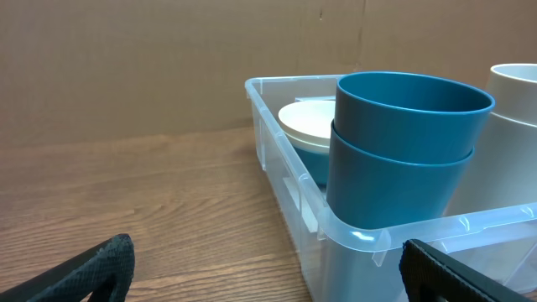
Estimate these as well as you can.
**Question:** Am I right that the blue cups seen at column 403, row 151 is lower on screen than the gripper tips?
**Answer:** No.

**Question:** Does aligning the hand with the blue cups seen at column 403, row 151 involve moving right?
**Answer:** Yes.

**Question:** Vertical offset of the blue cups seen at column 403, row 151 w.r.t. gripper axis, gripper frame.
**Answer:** Up: 0.7 cm.

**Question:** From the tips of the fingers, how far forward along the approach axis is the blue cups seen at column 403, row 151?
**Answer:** Roughly 6.2 cm.

